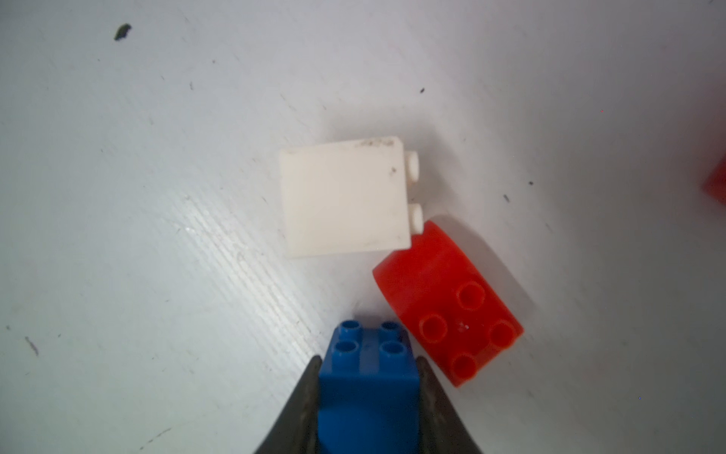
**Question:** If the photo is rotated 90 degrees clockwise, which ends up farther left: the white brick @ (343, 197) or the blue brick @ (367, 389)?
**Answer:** The blue brick.

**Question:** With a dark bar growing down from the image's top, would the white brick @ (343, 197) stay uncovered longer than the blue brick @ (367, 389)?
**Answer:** No.

